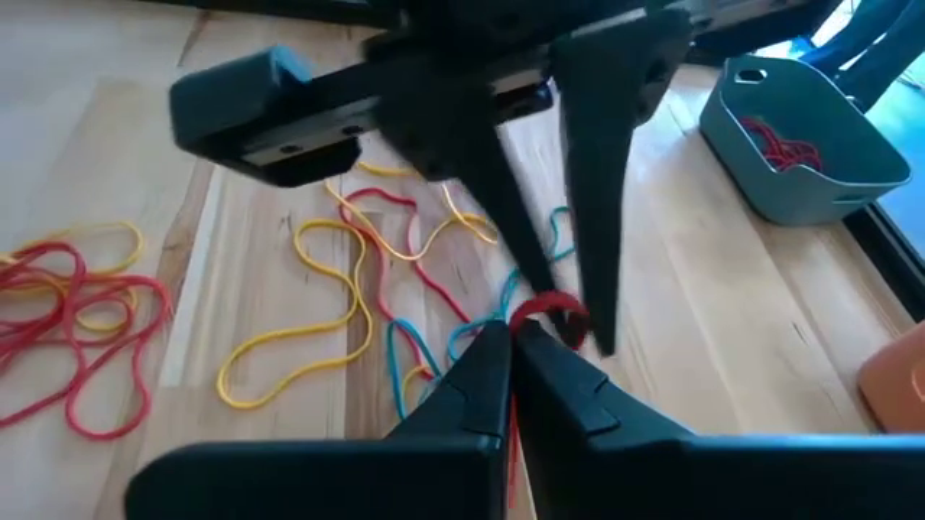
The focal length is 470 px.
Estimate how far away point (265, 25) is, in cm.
40.4
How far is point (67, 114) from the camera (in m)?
0.304
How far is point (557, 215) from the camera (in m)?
0.338
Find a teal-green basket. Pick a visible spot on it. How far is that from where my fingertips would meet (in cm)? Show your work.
Where the fingertips would meet: pixel (517, 340), depth ≈ 10.9 cm
Teal-green basket: pixel (775, 91), depth ≈ 43.2 cm
Forward = object depth − fingertip depth = 43.2 − 10.9 = 32.3 cm
Right of the fingertips ≈ 27.2 cm
Down from the fingertips ≈ -17.7 cm
Distance = √(forward² + right² + down²) = √(32.3² + 27.2² + (-17.7)²) = 45.8 cm
